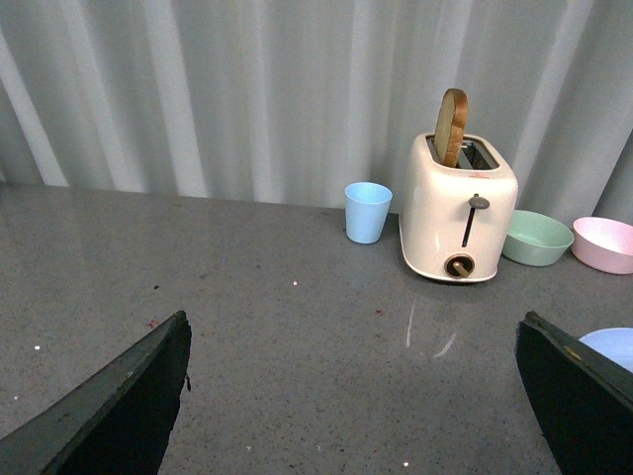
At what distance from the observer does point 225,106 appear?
0.70 m

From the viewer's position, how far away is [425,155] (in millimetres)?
574

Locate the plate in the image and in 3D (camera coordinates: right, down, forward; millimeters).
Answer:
(612, 346), at (331, 116, 436)

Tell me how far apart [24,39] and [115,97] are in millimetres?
170

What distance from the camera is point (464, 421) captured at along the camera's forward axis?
38.9 centimetres

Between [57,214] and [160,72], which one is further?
[57,214]

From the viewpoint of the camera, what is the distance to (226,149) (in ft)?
2.45

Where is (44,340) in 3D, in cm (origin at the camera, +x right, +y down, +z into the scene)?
(-31.9, 11.5, 45.9)

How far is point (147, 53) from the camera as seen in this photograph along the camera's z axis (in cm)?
65.6

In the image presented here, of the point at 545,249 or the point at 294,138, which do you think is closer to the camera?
the point at 545,249

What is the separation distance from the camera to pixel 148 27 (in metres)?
0.62

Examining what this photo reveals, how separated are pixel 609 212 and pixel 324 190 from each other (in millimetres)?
536

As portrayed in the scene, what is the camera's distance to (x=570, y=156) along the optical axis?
0.69 metres

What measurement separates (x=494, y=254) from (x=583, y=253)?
0.22 m

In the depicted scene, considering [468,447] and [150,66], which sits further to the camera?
[150,66]

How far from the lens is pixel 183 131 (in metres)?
0.71

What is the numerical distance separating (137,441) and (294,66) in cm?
66.2

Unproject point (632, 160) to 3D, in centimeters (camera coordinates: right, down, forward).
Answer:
(54.8, -14.3, 67.8)
